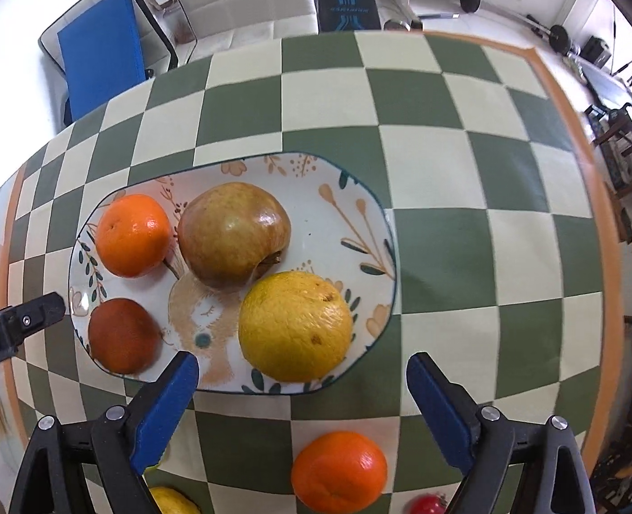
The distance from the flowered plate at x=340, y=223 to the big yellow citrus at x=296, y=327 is 85 millimeters.
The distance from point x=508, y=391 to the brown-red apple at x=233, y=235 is 230 millimeters.
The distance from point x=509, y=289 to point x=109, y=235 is 296 millimeters.
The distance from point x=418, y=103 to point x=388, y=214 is 115 millimeters.
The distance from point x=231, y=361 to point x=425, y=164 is 205 millimeters.
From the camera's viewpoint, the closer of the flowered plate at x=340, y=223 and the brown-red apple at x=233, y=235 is the brown-red apple.
